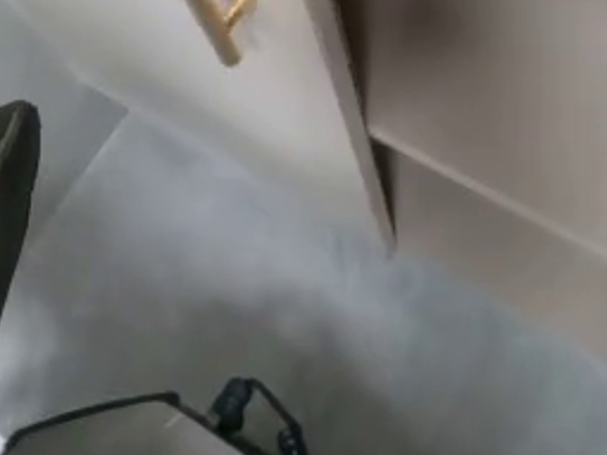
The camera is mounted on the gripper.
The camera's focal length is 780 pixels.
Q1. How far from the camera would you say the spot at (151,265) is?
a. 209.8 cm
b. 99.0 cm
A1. b

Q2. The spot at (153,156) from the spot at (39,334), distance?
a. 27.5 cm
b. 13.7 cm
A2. a

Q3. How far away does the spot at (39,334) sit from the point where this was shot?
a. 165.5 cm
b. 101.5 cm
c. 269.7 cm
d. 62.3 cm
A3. b

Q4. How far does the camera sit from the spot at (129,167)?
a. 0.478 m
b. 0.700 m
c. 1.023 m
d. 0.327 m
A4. c

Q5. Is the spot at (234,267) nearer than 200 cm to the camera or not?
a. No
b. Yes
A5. b

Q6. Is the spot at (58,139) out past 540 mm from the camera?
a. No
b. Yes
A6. b

